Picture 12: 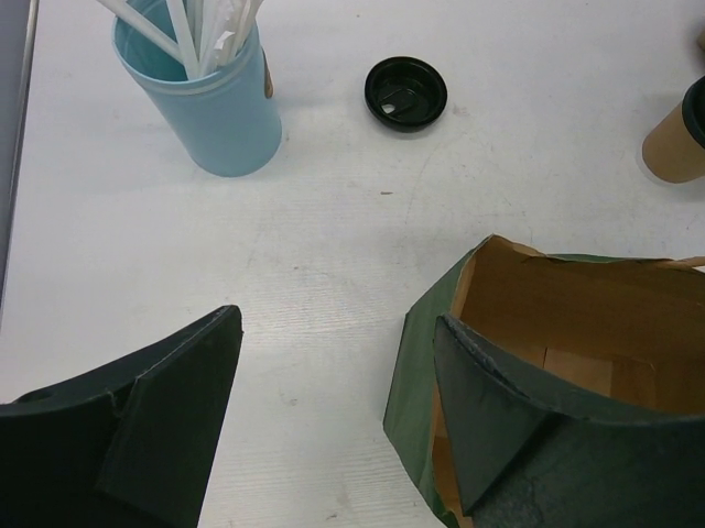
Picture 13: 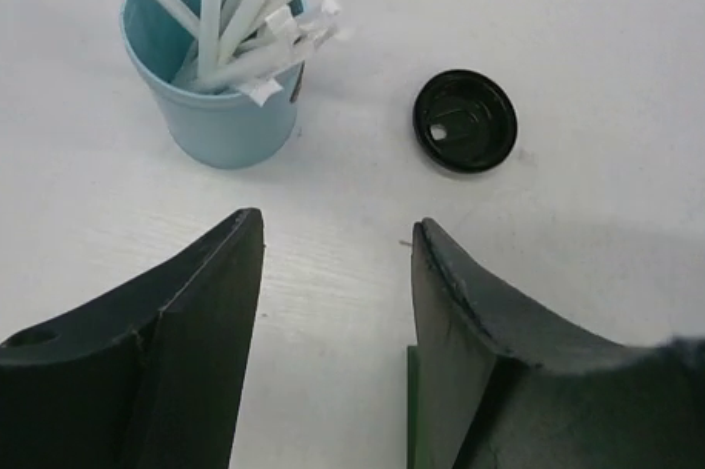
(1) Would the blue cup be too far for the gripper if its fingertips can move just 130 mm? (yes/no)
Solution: yes
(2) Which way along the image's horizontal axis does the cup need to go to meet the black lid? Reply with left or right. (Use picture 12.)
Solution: right
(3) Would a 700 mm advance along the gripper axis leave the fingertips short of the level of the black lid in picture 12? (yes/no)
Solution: no
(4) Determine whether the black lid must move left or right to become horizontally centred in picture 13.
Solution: left
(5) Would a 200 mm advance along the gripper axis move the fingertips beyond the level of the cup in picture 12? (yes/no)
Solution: no
